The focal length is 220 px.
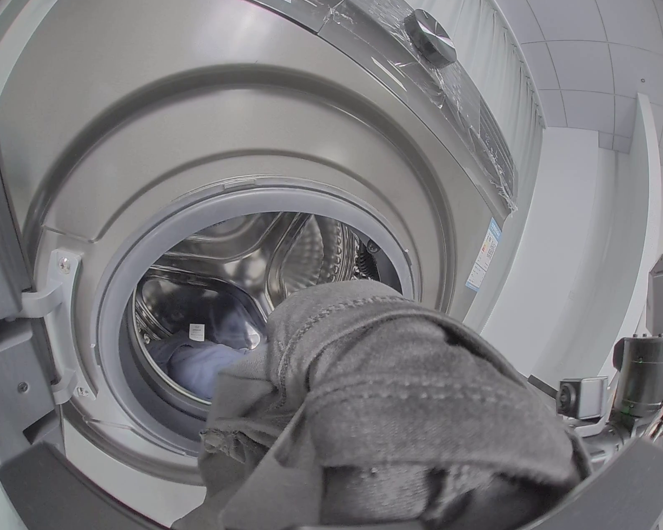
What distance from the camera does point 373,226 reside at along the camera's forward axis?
0.183 meters

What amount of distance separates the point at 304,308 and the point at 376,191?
0.396ft

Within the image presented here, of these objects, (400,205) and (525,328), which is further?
(525,328)

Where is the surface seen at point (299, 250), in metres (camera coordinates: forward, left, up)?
(0.477, 0.071, 0.032)

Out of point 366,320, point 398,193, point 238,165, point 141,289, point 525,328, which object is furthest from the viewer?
point 525,328

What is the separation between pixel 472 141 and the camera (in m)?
0.197

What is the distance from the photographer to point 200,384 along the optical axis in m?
0.268

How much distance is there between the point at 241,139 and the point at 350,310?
0.124 m

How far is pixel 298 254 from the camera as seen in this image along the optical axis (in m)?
0.478

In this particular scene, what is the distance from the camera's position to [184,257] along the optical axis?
369mm

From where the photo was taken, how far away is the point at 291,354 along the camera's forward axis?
4.00 inches

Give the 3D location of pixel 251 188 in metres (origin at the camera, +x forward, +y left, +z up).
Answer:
(0.130, 0.051, 0.049)

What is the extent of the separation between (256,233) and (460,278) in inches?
14.51

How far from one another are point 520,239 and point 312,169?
2465mm

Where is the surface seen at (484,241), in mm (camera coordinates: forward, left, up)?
(288, -236, 39)

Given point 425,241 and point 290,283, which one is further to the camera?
point 290,283

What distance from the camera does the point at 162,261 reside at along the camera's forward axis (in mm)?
357

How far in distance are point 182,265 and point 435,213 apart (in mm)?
435

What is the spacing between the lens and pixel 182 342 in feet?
1.082

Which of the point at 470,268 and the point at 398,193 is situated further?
the point at 470,268

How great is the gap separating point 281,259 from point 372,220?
309 mm

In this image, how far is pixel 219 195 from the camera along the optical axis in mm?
122

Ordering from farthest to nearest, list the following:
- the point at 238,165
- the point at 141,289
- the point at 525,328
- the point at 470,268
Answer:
the point at 525,328
the point at 141,289
the point at 470,268
the point at 238,165
